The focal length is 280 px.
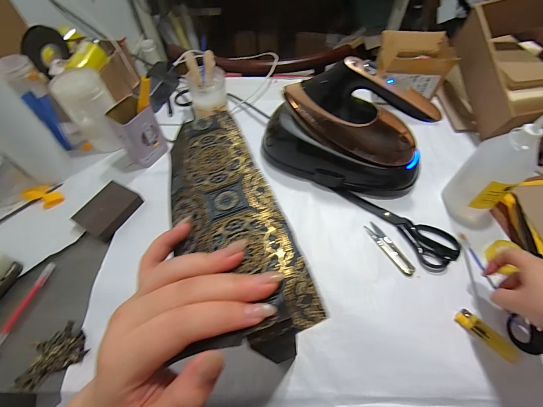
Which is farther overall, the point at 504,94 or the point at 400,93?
the point at 504,94

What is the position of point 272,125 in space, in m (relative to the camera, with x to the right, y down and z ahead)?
(0.003, -0.156, 0.552)

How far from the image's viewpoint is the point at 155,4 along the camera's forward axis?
61.99 inches

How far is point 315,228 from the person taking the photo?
49.4cm

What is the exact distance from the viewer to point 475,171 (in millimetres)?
451

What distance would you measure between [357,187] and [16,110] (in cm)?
59.8

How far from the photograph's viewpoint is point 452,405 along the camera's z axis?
14.25 inches

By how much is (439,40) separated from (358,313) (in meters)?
0.618

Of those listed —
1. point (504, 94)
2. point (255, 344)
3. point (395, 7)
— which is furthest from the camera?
point (395, 7)

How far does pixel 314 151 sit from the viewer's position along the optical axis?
550 mm

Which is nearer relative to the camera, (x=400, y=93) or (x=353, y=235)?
(x=400, y=93)

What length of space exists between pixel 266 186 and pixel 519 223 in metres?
0.481

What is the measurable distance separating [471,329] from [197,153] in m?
0.436

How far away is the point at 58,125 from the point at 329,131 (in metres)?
0.540

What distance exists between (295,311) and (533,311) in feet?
1.000

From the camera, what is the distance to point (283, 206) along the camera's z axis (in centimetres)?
51.3

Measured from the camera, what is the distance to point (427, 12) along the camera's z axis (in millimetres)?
1584

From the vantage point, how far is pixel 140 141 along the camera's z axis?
0.519 meters

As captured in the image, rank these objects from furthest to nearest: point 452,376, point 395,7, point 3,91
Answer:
1. point 395,7
2. point 3,91
3. point 452,376

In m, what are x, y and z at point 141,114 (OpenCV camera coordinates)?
(-0.235, -0.163, 0.500)

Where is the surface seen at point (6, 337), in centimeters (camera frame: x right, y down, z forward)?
(-38.8, 19.6, 40.9)

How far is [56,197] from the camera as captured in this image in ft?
1.762

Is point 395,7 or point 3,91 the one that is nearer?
point 3,91
